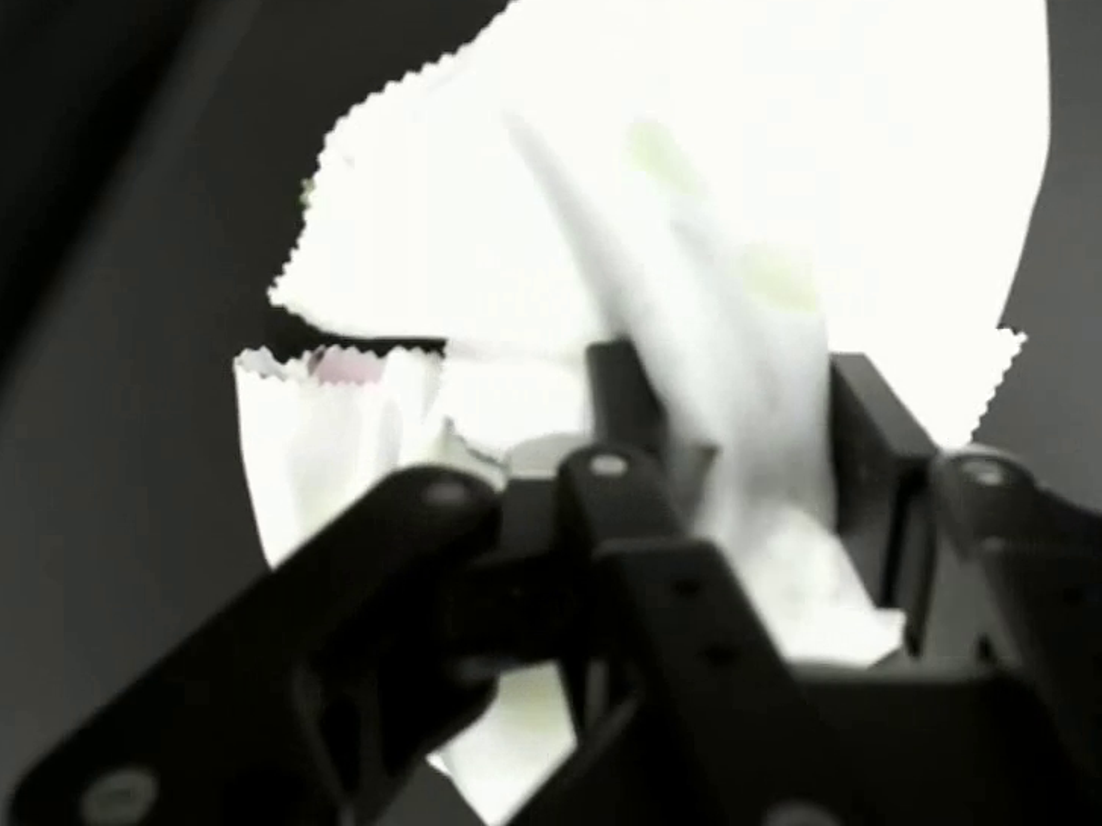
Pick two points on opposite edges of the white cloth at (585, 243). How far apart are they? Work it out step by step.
True size ≈ 12.2 cm
Edges: (309, 193), (998, 320)
Size in the image = √((998 - 309)² + (320 - 193)²) = 701 px
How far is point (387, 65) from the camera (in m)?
0.193
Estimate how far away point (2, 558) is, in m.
0.230
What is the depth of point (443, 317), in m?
0.188
